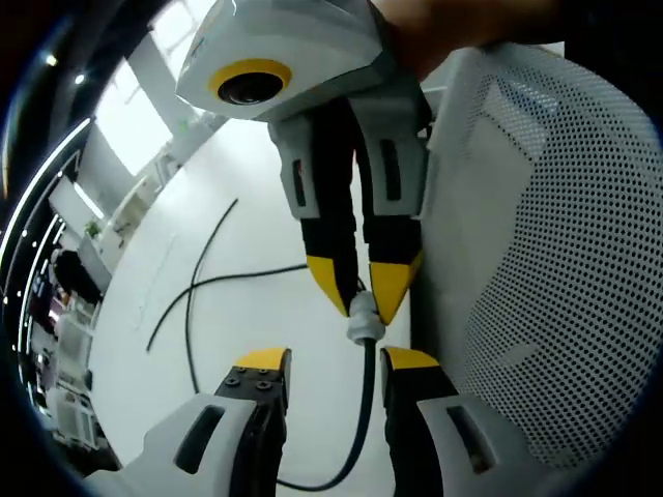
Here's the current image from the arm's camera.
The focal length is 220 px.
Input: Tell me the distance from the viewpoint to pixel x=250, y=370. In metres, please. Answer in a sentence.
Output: Pixel x=250, y=370 has a depth from the camera of 0.079 metres.
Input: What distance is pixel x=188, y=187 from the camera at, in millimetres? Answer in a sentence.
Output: Looking through the camera, pixel x=188, y=187 is about 702 millimetres away.
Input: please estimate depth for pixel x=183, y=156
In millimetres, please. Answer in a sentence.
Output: In camera coordinates, pixel x=183, y=156 has a depth of 1111 millimetres.
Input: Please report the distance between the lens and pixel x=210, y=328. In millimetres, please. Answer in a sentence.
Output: The camera sees pixel x=210, y=328 at a depth of 275 millimetres.
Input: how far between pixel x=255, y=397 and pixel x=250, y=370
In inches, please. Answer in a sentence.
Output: A string stretched from pixel x=255, y=397 to pixel x=250, y=370 would measure 0.8 inches.
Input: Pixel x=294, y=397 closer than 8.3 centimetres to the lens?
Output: no
